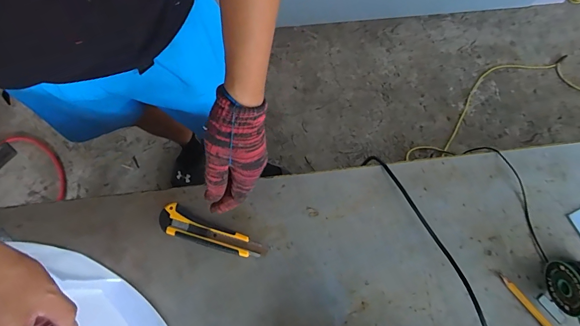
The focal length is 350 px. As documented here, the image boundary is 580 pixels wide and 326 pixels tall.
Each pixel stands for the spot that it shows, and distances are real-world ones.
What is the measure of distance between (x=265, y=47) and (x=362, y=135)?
994 millimetres

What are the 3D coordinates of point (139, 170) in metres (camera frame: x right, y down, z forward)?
(-0.556, 0.028, 1.313)

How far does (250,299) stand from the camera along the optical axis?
1.668 feet

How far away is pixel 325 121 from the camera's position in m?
1.35

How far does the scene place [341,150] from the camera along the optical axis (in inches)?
51.81

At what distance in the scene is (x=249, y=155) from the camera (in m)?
0.40

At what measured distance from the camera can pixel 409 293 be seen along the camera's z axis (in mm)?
508

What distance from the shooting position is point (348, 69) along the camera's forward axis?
140.3 centimetres

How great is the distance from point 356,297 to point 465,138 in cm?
104.3

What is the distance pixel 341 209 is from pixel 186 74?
0.31 metres

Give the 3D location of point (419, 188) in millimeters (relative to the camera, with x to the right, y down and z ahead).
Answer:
(198, 38, 539)

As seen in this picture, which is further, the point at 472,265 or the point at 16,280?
the point at 472,265

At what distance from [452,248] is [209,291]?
13.98 inches

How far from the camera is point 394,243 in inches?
20.60

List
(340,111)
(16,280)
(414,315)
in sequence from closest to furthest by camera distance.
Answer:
(16,280)
(414,315)
(340,111)

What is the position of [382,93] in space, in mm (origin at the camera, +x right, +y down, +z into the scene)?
(360, -268, 1366)

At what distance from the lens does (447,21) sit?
1453mm

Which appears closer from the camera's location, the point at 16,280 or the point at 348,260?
the point at 16,280

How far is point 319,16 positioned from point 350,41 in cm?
22.3

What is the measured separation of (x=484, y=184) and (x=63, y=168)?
54.03 inches

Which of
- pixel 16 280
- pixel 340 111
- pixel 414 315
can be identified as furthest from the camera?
pixel 340 111

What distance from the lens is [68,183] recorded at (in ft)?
4.27

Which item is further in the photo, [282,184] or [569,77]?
[569,77]
